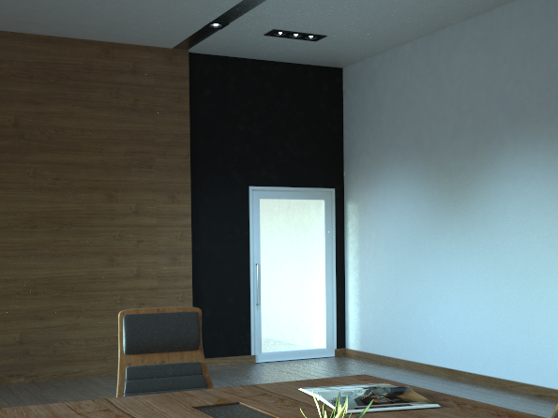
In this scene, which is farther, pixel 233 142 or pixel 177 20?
pixel 233 142

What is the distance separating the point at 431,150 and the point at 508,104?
1259 millimetres

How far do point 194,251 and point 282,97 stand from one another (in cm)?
223

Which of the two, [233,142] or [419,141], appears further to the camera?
[233,142]

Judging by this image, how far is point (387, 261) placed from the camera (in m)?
9.83

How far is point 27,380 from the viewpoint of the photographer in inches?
345

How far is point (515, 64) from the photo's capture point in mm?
7963

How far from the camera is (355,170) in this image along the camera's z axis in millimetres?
10514

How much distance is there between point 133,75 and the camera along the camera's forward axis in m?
9.50

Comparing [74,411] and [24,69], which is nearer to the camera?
[74,411]

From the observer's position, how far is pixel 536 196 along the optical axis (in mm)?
7655

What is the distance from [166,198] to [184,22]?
6.65ft

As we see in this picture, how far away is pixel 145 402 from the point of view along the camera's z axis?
10.5 feet

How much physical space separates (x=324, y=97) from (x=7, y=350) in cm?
493

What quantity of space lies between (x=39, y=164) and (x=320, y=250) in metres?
3.62

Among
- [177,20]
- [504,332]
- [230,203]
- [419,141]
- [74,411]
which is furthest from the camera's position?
[230,203]

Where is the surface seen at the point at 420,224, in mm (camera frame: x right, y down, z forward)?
(1580, 175, 9263)

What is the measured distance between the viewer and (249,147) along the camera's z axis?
10.2 metres

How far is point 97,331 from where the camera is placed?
9.15 metres

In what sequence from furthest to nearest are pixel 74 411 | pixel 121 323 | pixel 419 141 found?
pixel 419 141 → pixel 121 323 → pixel 74 411

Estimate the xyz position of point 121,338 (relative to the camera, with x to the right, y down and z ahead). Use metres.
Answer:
(-0.72, 0.60, 3.78)

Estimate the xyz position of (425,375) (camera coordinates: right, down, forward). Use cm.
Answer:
(159, 181, 891)

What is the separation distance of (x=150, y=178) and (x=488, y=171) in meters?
3.75
